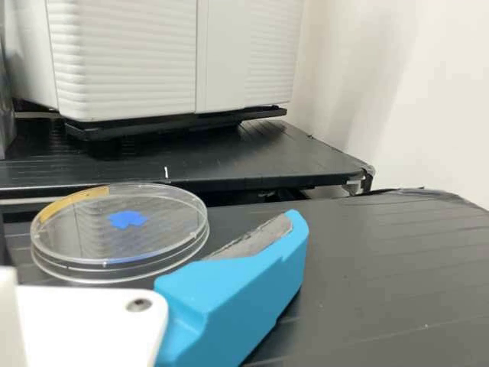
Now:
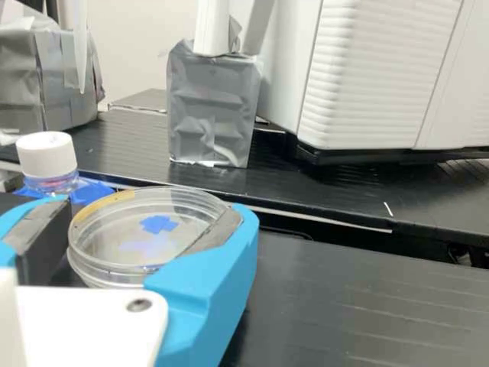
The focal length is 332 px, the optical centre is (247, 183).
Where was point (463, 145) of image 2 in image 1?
[244, 106]
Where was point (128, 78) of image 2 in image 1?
out of view
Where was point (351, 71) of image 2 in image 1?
[92, 31]
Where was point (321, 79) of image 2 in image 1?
[62, 42]
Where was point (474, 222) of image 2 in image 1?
[244, 170]
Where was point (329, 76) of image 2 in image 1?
[68, 38]
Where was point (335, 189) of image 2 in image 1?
[116, 163]
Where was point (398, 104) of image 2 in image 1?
[162, 68]
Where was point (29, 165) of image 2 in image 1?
out of view
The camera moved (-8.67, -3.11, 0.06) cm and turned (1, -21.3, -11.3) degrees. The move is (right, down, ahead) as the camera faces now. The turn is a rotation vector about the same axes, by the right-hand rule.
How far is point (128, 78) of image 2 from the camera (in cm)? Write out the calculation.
Same point in image 1: out of view, so can't triangulate
Depth: about 129.0 cm
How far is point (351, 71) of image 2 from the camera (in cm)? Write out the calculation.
Same point in image 1: (92, 31)
Lens distortion: small
Corrected for the turn = (92, 31) rotated by (-1, 21.3, 11.3) degrees = (254, 36)
Parallax in x = 254 - 351 = -97 px
Pixels from centre = 254 - 247 = 7 px
Depth = (focal length * move right - pixels from centre * move ahead) / parallax = (332 * (-8.67) - 7 * 0.06) / (-97) = (-2878.44 - 0.42) / (-97) = -2878.86 / (-97) = 29.7 cm
